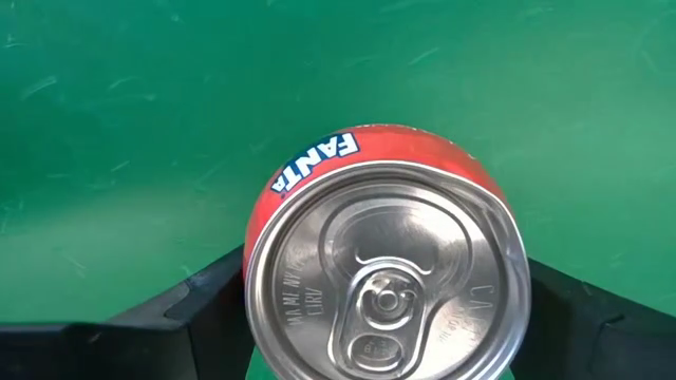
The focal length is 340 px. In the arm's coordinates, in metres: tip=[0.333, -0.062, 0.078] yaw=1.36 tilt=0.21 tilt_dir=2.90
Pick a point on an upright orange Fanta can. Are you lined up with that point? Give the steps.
Upright orange Fanta can: at (386, 268)
Going straight down, the gripper lands at: (372, 253)
Gap right in the image ≈ -0.001 m
Gap up in the image ≈ 0.010 m (as if seen from straight overhead; perspective puts the point's pixel below the landing spot)
Image right, in the arm's axes = (cos(yaw), sin(yaw)) = (cos(1.36), sin(1.36)) = (0.209, 0.978)
Image up, in the arm's axes = (-sin(yaw), cos(yaw)) = (-0.978, 0.209)
Move = gap right × image right + gap up × image up = -0.001 × (0.209, 0.978) + 0.010 × (-0.978, 0.209) = (-0.010, 0.001) m
New position = tip + move = (0.333, -0.062) + (-0.010, 0.001) = (0.323, -0.061) m
Length of the move = √((-0.010)² + 0.001²) = 0.010 m
Lined up (within 0.02 m)? 0.010 < 0.02, so yes
